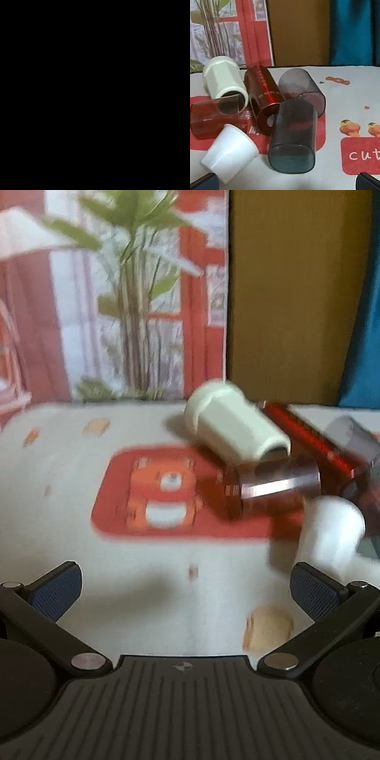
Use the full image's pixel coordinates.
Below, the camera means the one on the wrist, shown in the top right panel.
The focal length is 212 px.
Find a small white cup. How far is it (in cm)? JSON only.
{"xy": [229, 153], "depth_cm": 26.5}
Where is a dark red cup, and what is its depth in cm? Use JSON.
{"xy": [266, 99], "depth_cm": 33.9}
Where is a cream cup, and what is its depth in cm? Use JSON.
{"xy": [224, 80], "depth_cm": 38.4}
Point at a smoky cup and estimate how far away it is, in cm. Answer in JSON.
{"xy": [302, 88], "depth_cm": 35.5}
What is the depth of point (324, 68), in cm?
54.7
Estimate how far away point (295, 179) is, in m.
0.28
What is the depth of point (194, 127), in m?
0.33
